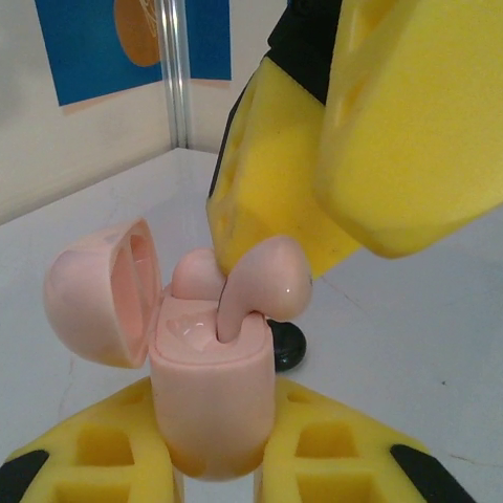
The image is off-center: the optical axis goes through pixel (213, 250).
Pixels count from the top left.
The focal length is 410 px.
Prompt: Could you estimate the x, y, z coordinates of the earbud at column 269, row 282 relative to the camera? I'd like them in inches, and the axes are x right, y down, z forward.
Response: (0.4, 0.2, 2.8)

